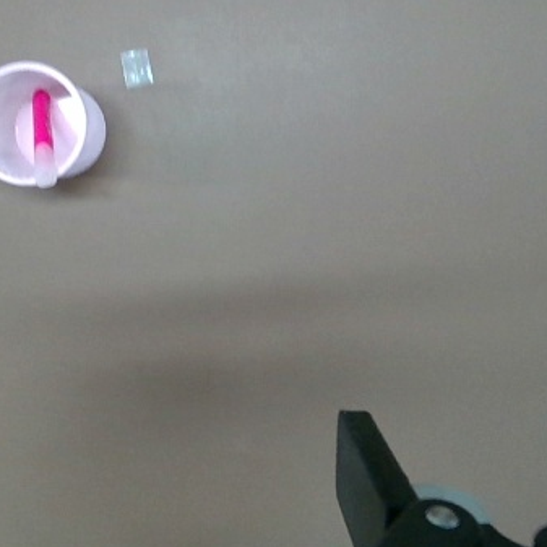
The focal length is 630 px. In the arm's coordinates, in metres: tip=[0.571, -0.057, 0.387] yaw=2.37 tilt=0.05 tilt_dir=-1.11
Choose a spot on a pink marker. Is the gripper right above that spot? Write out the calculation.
Pink marker: pixel (46, 172)
Going straight down, the gripper lands at: (205, 226)
Gap right in the image ≈ -0.113 m
Gap up in the image ≈ 0.053 m
Image right, in the arm's axes = (cos(yaw), sin(yaw)) = (cos(2.37), sin(2.37)) = (-0.717, 0.697)
Image up, in the arm's axes = (-sin(yaw), cos(yaw)) = (-0.697, -0.717)
Move = gap right · image right + gap up · image up = -0.113 · (-0.717, 0.697) + 0.053 · (-0.697, -0.717) = (0.044, -0.117) m
Target = tip + move = (0.571, -0.057) + (0.044, -0.117) = (0.615, -0.174) m
Distance to move = √(0.044² + (-0.117)²) = 0.125 m
Lined up (within 0.02 m)? 0.125 ≥ 0.02, so no
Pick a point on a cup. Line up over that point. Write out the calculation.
Cup: pixel (2, 99)
Going straight down, the gripper lands at: (205, 226)
Gap right in the image ≈ -0.161 m
Gap up in the image ≈ 0.111 m
Image right, in the arm's axes = (cos(yaw), sin(yaw)) = (cos(2.37), sin(2.37)) = (-0.717, 0.697)
Image up, in the arm's axes = (-sin(yaw), cos(yaw)) = (-0.697, -0.717)
Move = gap right · image right + gap up · image up = -0.161 · (-0.717, 0.697) + 0.111 · (-0.697, -0.717) = (0.038, -0.192) m
Target = tip + move = (0.571, -0.057) + (0.038, -0.192) = (0.609, -0.249) m
Distance to move = √(0.038² + (-0.192)²) = 0.196 m
Lined up before moving (within 0.02 m)? 0.196 ≥ 0.02, so no
